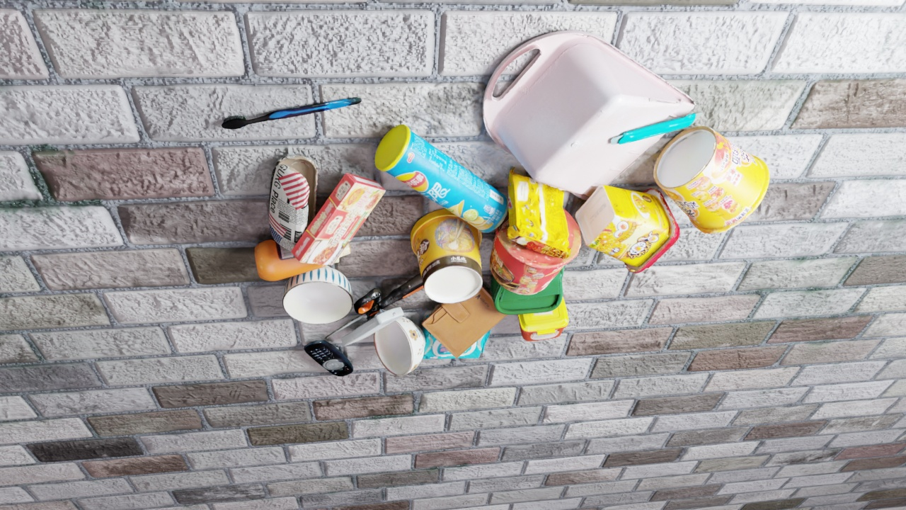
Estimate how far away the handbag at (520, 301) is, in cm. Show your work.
Edges: (491, 296), (562, 288)
Physical size across the line of sight: about 12.8 cm
Size in pixels = sqrt((562 - 491)^2 + (296 - 288)^2) = 71 px
Focal length: about 650 px
Depth = focal length * physical size / size in pixels = 650 * 12.8 / 71 = 117.2 cm
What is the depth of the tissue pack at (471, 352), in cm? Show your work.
Edges: (422, 330), (490, 334)
Physical size across the line of sight: about 13.4 cm
Size in pixels = sqrt((490 - 422)^2 + (334 - 330)^2) = 68 px
Depth = focal length * physical size / size in pixels = 650 * 13.4 / 68 = 128.1 cm
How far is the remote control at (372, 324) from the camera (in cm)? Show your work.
Edges: (341, 345), (401, 308)
Physical size across the line of sight: about 13.0 cm
Size in pixels = sqrt((401 - 341)^2 + (345 - 308)^2) = 70 px
Depth = focal length * physical size / size in pixels = 650 * 13.0 / 70 = 120.7 cm
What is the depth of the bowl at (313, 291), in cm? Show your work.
Edges: (282, 300), (353, 300)
Physical size across the line of sight: about 12.1 cm
Size in pixels = 353 - 282 = 71 px
Depth = focal length * physical size / size in pixels = 650 * 12.1 / 71 = 110.8 cm
